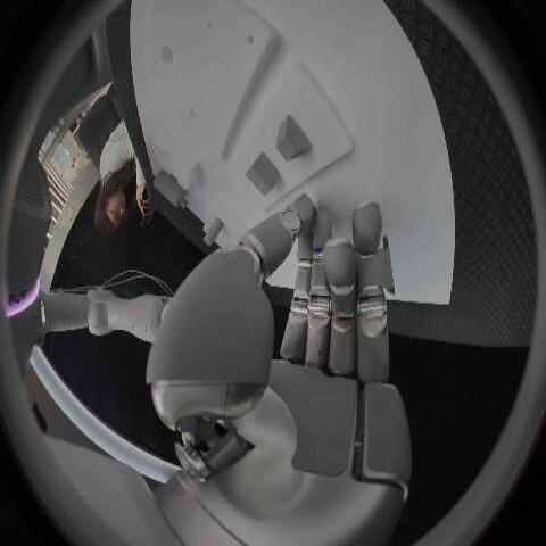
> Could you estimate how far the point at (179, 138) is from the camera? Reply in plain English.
Relative to the camera, the point at (179, 138) sits at a depth of 13.4 cm.
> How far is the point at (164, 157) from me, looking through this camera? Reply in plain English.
The camera's distance to the point at (164, 157) comes out to 17.2 cm.
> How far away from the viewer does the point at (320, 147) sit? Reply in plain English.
From where the picture was taken, the point at (320, 147) is about 8.1 cm away.
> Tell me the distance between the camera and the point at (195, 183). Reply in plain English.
In camera coordinates, the point at (195, 183) has a depth of 20.7 cm.
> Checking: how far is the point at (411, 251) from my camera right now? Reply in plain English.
Looking through the camera, the point at (411, 251) is about 10.2 cm away.
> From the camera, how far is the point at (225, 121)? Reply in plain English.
From the viewpoint of this photo, the point at (225, 121) is 9.4 cm away.
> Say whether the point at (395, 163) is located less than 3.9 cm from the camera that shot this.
No.
